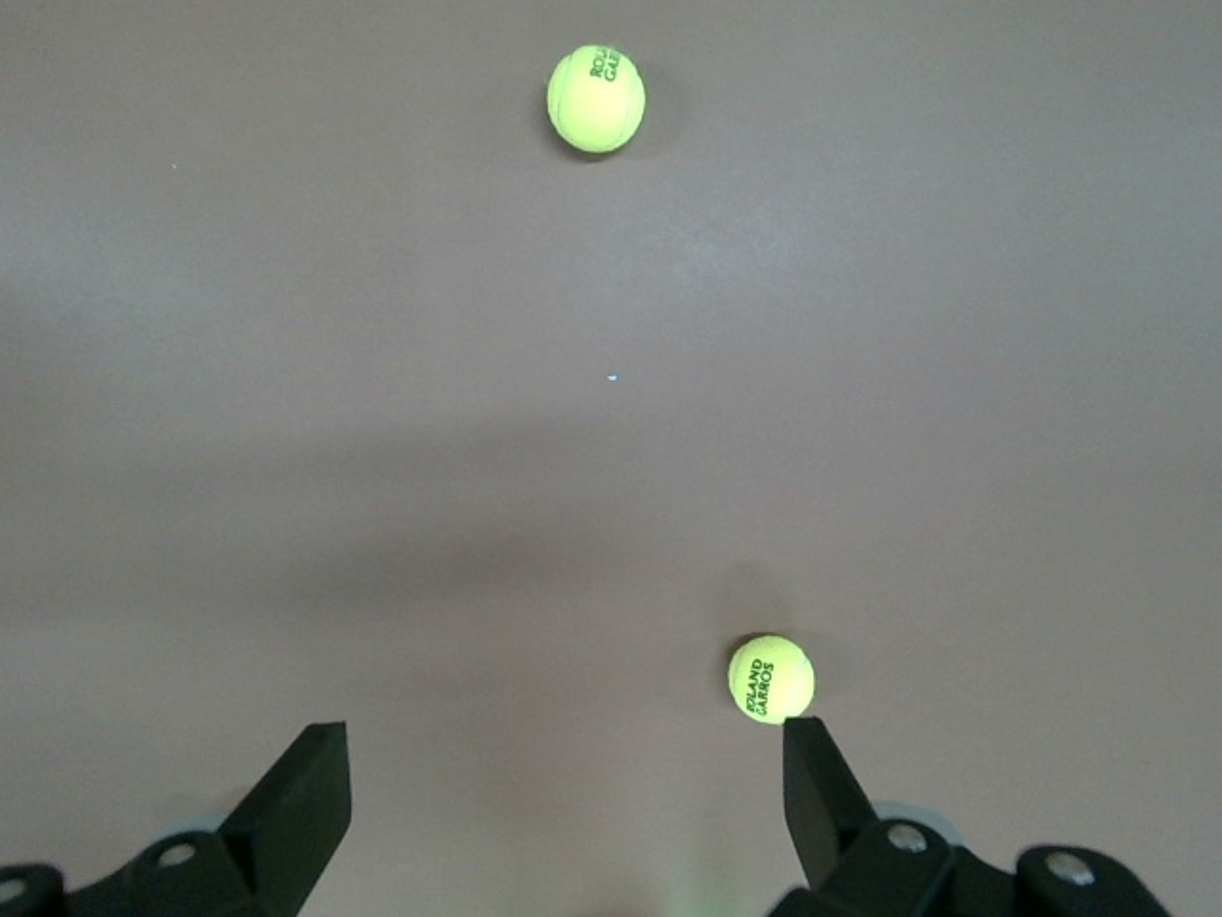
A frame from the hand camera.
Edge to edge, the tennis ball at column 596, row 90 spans 6.7 cm.
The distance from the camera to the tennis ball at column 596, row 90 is 49.2 cm.
